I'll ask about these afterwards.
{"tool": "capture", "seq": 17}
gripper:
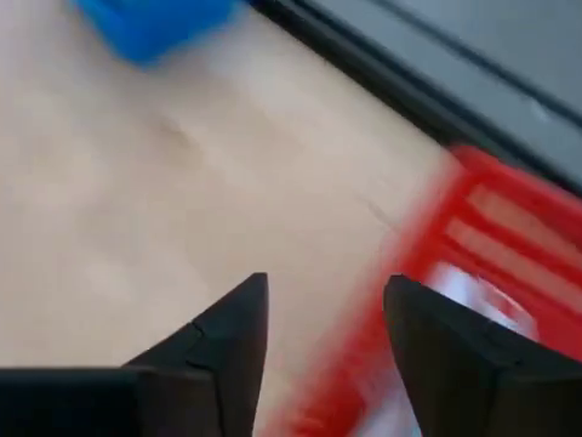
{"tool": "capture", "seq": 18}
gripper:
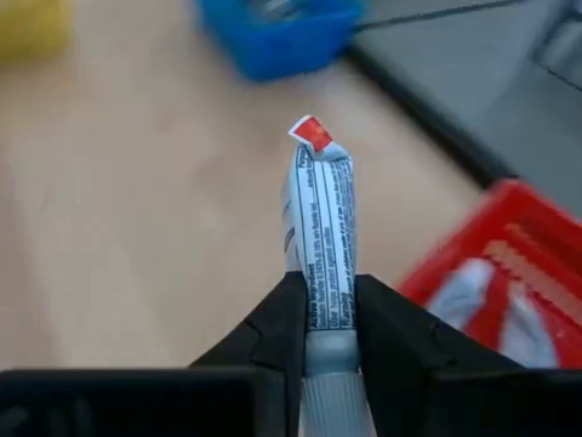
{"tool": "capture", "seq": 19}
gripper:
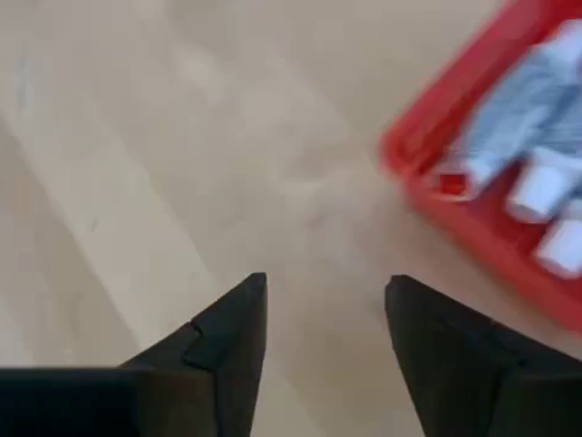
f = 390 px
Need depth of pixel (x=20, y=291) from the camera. 198 mm.
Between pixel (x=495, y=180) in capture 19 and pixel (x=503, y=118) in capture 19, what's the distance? 28 mm.
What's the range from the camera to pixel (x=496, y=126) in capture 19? 159 mm.
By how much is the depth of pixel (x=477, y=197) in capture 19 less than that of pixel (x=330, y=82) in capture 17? 101 mm.
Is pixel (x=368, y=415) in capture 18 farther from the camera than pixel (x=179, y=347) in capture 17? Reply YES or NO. YES.
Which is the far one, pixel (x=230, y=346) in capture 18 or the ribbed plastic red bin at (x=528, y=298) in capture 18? The ribbed plastic red bin at (x=528, y=298) in capture 18.
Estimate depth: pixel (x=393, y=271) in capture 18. 252 mm.
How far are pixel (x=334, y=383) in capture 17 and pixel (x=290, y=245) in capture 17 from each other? 72 mm.
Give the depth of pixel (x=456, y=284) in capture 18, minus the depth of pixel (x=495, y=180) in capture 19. 35 mm.
